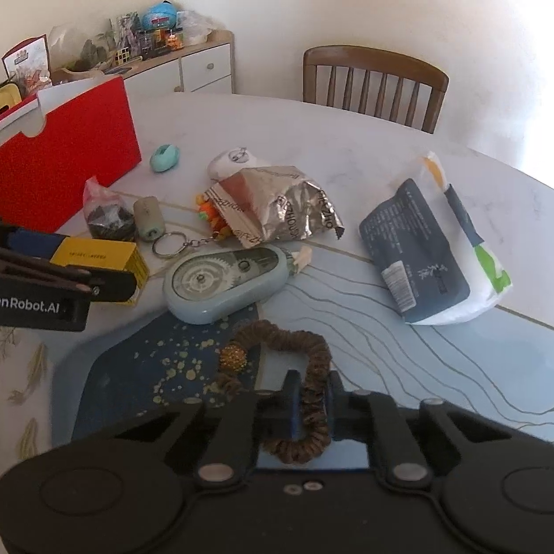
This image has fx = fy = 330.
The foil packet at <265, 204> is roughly 0.078 m across.
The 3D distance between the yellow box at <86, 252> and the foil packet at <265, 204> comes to 0.125 m.
